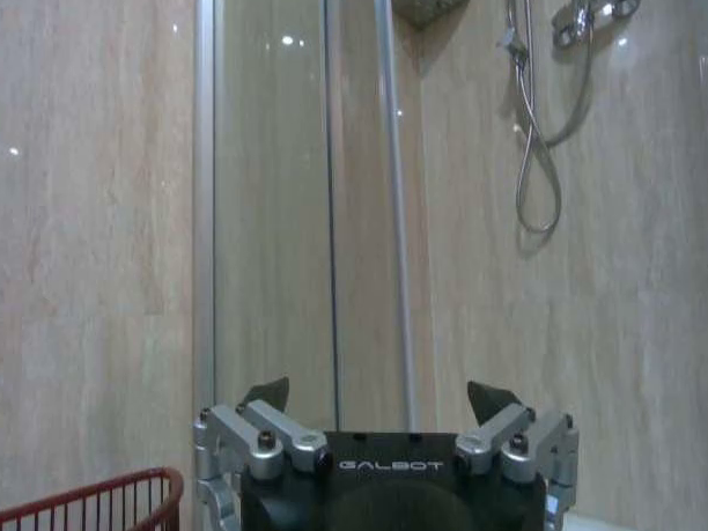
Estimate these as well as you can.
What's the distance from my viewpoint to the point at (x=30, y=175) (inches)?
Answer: 23.5 in
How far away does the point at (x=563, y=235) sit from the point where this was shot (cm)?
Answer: 103.9 cm
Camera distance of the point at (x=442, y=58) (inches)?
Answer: 53.2 in
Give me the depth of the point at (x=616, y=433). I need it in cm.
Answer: 91.6 cm
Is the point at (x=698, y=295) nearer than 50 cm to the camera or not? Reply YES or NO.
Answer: NO
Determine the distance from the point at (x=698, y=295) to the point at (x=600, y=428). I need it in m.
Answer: 0.317 m
